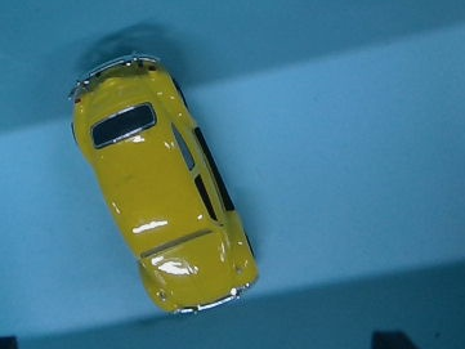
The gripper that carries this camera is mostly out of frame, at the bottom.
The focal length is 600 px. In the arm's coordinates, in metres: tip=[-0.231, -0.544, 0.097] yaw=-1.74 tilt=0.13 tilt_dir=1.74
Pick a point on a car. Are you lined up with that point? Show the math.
Car: at (139, 138)
Going straight down, the gripper lands at: (200, 253)
Error right in the picture ≈ -0.022 m
Error up in the picture ≈ 0.046 m
Picture right, in the arm's axes = (cos(yaw), sin(yaw)) = (cos(-1.74), sin(-1.74)) = (-0.168, -0.986)
Picture up, in the arm's axes = (-sin(yaw), cos(yaw)) = (0.986, -0.168)
Move = error right × picture right + error up × picture up = -0.022 × (-0.168, -0.986) + 0.046 × (0.986, -0.168) = (0.049, 0.014) m
New position = tip + move = (-0.231, -0.544) + (0.049, 0.014) = (-0.182, -0.530) m
Length of the move = √(0.049² + 0.014²) = 0.051 m
Lined up (within 0.02 m)? 0.051 ≥ 0.02, so no
